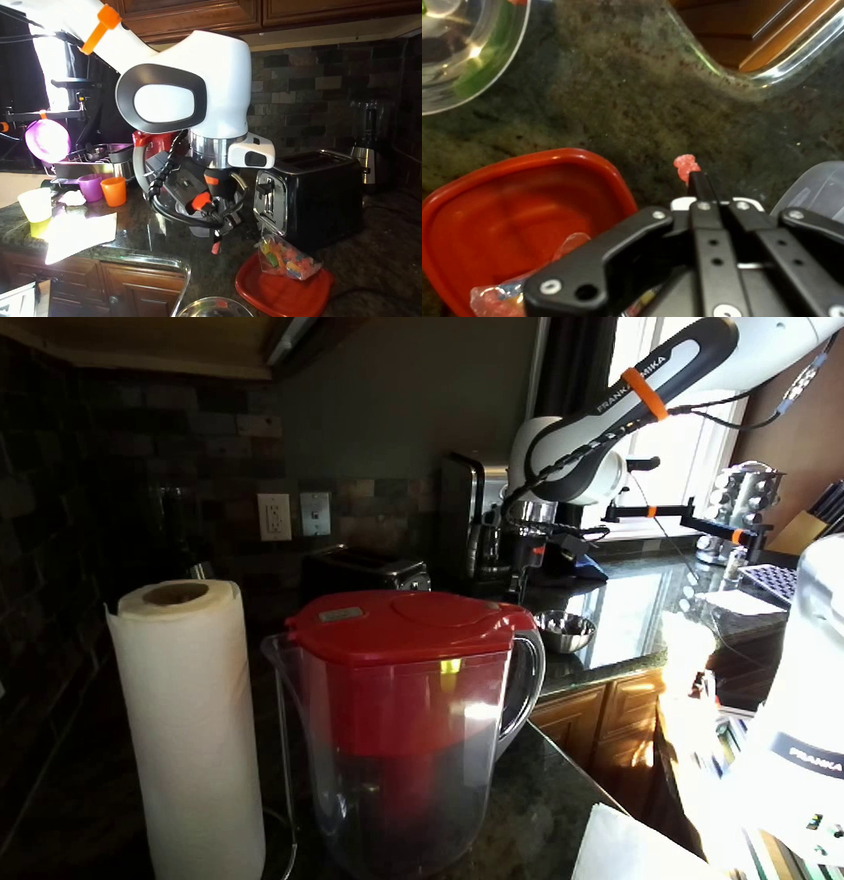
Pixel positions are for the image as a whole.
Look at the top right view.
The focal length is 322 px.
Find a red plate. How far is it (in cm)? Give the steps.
Location: (571, 158)
Opposite edges: (425, 272), (602, 158)
Span in pixels = √((602 - 425)² + (272 - 158)²) = 211 px
True span ≈ 14.9 cm
Depth = focal length · true span / span in pixels = 322 · 14.9 / 211 = 22.7 cm
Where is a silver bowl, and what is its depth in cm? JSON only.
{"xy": [509, 58], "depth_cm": 14.9}
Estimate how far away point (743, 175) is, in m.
0.270
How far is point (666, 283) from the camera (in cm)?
9.0
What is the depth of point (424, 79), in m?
0.155
